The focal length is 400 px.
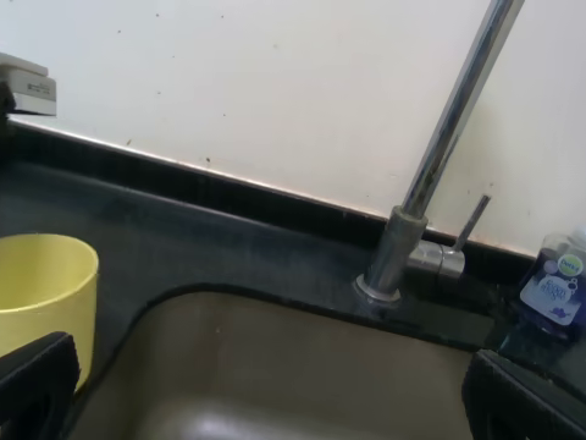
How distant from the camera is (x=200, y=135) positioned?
0.467 metres

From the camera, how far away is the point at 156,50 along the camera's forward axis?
43.0 centimetres

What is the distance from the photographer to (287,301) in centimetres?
37.9

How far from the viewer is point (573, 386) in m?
0.381

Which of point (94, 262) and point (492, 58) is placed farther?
point (492, 58)

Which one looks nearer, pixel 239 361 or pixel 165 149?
pixel 239 361

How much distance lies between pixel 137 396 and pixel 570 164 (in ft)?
1.652

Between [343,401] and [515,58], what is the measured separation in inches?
15.00

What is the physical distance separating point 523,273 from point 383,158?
0.766ft

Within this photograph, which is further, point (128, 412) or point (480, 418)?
point (128, 412)

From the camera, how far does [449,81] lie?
0.437 metres

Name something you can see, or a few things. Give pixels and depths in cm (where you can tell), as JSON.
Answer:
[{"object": "yellow cup", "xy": [16, 304]}, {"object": "soap bottle", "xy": [565, 287], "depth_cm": 44.7}]

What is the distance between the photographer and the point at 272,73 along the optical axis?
43.7cm

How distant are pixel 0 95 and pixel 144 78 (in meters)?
0.266

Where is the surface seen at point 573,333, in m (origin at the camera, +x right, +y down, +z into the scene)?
(0.313, 0.127, 0.462)

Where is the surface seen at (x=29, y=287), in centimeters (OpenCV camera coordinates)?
(-16.9, 4.4, 24.5)

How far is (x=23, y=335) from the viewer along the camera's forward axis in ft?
0.648

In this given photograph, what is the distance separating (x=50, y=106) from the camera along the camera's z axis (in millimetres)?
251
